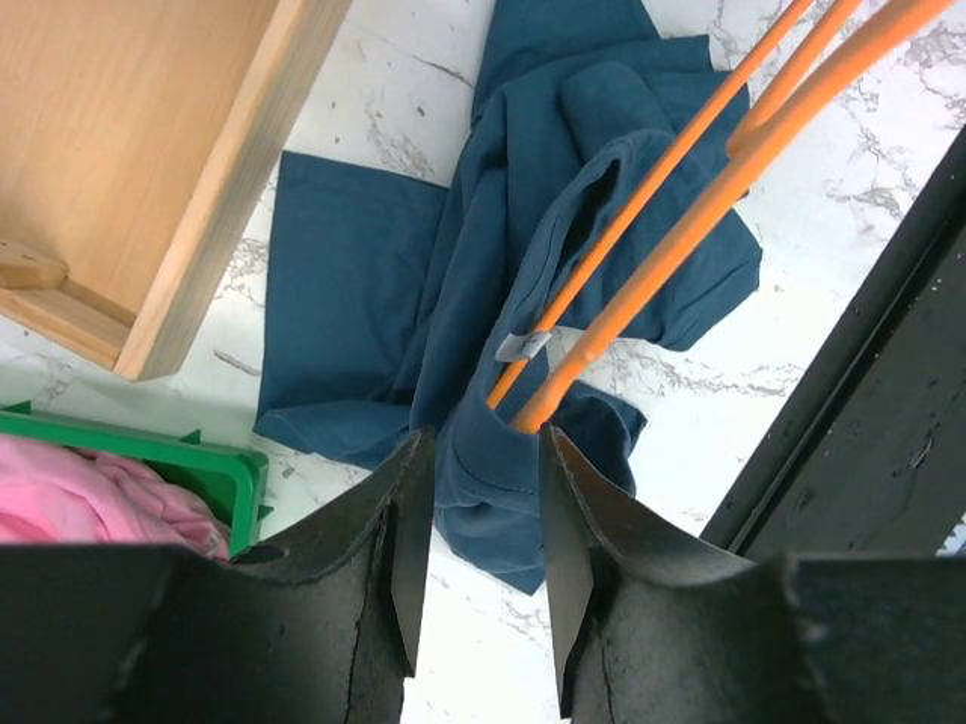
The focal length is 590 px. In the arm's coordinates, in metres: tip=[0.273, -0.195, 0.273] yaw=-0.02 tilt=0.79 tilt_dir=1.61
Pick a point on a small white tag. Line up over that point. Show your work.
Small white tag: pixel (518, 347)
Spot straight below the gripper: (490, 421)
Offset right in the image ≈ 0.007 m
Offset up in the image ≈ 0.018 m
Image right, in the arm's axes = (cos(yaw), sin(yaw)) = (cos(-0.02), sin(-0.02)) = (1.000, -0.020)
Image up, in the arm's axes = (-sin(yaw), cos(yaw)) = (0.020, 1.000)
Move = offset right * image right + offset up * image up = 0.007 * (1.000, -0.020) + 0.018 * (0.020, 1.000) = (0.007, 0.018) m
New position = tip + move = (0.273, -0.195) + (0.007, 0.018) = (0.280, -0.177) m
Length of the move = sqrt(0.007^2 + 0.018^2) = 0.019 m
Already lined up (within 0.02 m)? 0.019 < 0.02, so yes
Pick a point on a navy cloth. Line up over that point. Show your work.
Navy cloth: pixel (403, 278)
Spot straight below the gripper: (490, 421)
Offset right in the image ≈ -0.074 m
Offset up in the image ≈ 0.053 m
Image right, in the arm's axes = (cos(yaw), sin(yaw)) = (cos(-0.02), sin(-0.02)) = (1.000, -0.020)
Image up, in the arm's axes = (-sin(yaw), cos(yaw)) = (0.020, 1.000)
Move = offset right * image right + offset up * image up = -0.074 * (1.000, -0.020) + 0.053 * (0.020, 1.000) = (-0.073, 0.054) m
New position = tip + move = (0.273, -0.195) + (-0.073, 0.054) = (0.200, -0.141) m
Length of the move = sqrt((-0.073)^2 + 0.054^2) = 0.091 m
Already lined up (within 0.02 m)? 0.091 >= 0.02, so no
